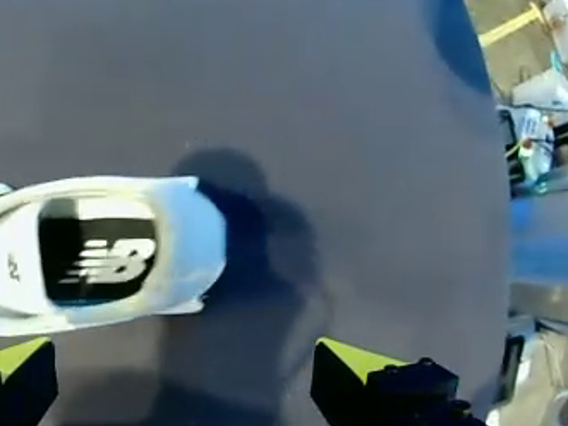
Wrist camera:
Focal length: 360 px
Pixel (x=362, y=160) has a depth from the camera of 11.0 inches.
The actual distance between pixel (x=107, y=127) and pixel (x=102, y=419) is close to 9.0 inches.
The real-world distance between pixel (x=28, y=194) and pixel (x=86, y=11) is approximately 7.8 inches.
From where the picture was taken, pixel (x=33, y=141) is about 8.9 inches away.
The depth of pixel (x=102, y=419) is 8.7 inches.
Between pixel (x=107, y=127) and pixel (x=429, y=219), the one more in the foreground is pixel (x=107, y=127).
